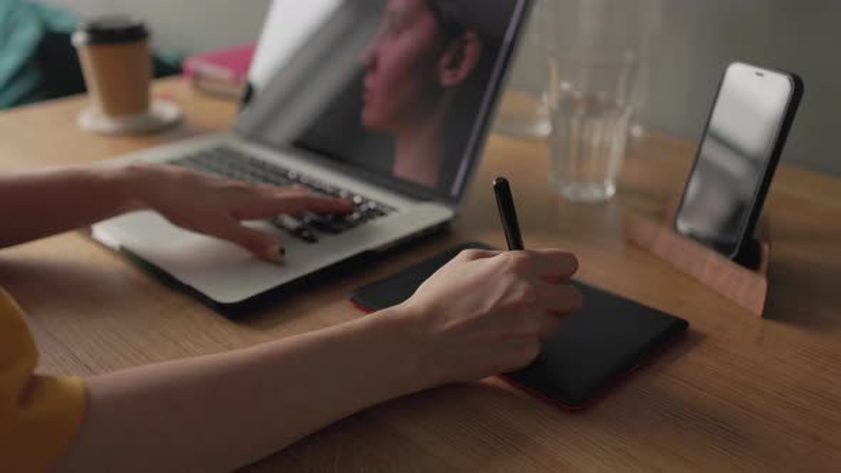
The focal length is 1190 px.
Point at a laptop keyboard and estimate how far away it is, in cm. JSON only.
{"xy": [284, 178], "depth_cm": 109.6}
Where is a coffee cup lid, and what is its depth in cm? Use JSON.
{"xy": [110, 30], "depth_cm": 125.6}
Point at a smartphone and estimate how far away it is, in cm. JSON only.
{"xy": [739, 158], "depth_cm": 92.0}
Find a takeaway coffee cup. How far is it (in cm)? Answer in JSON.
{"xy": [119, 77], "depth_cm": 128.4}
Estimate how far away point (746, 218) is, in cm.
90.0
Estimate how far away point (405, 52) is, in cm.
108.0
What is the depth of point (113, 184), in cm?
99.7
